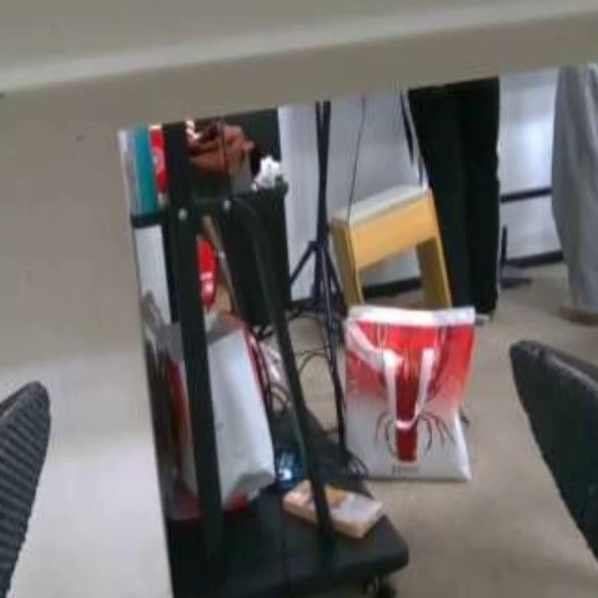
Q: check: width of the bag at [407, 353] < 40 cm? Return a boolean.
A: True
